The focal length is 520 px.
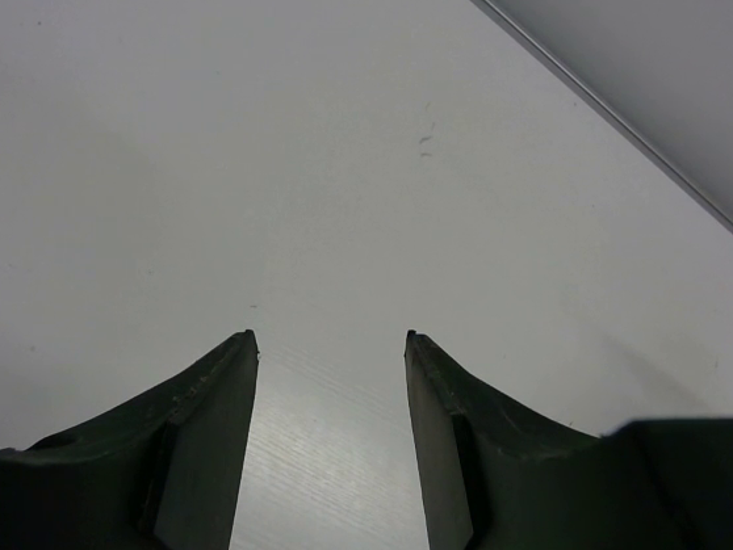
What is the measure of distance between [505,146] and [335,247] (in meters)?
0.24

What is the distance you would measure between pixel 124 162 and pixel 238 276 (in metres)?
0.12

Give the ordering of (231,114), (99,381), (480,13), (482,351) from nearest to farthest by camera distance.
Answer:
(99,381)
(231,114)
(482,351)
(480,13)

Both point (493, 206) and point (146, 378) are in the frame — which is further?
point (493, 206)

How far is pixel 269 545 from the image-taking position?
1.139 feet

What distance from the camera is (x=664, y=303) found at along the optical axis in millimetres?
605

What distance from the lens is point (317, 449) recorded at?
379mm

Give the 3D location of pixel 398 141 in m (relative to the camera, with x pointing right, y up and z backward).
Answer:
(0.030, 0.127, -0.492)

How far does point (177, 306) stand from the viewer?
0.36 m

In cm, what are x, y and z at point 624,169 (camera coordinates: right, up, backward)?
(31.8, 13.0, -64.1)

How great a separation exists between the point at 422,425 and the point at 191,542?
0.06 m

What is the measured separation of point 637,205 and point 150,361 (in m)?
0.58

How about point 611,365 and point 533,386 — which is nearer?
point 533,386

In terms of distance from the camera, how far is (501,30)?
0.61 metres

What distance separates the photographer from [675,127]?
0.72 meters

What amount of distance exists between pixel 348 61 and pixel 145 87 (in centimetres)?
19.2

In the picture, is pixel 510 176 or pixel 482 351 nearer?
pixel 482 351

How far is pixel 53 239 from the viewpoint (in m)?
0.34

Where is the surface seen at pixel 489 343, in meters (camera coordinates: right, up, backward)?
(0.113, -0.063, -0.476)

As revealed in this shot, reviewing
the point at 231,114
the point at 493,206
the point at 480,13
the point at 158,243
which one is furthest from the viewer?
the point at 480,13

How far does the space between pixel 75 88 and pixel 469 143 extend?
14.14 inches

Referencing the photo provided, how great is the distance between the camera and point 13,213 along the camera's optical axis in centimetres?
33.0

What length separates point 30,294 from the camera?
322 mm
